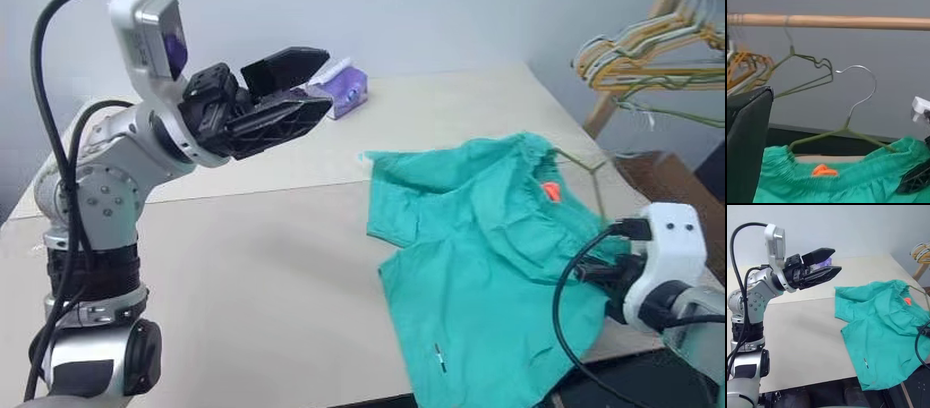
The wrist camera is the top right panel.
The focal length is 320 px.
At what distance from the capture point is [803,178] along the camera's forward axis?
1.337ft

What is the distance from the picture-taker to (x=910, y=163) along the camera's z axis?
39.9cm

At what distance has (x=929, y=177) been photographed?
37.4 cm

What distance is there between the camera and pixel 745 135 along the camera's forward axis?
0.078 m

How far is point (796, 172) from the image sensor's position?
41.3 centimetres

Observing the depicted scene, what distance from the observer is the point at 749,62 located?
2.374 ft

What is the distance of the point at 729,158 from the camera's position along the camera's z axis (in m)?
0.070

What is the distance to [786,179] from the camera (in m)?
0.409
